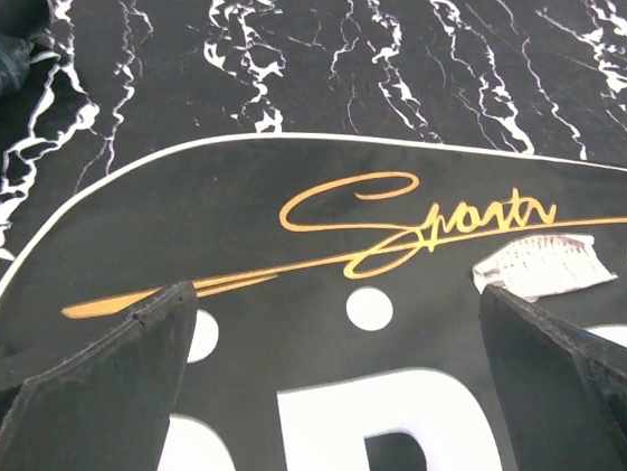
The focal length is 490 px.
point x=582, y=65 depth estimate: 331 mm
measured depth of point x=212, y=256: 211 mm
spatial distance point x=440, y=225 to point x=349, y=3: 221 mm
point x=505, y=197 vs point x=314, y=312 nearer: Point x=314, y=312
distance camera to point x=349, y=3: 360 mm
farther object (point x=440, y=225 | point x=171, y=290): Point x=440, y=225
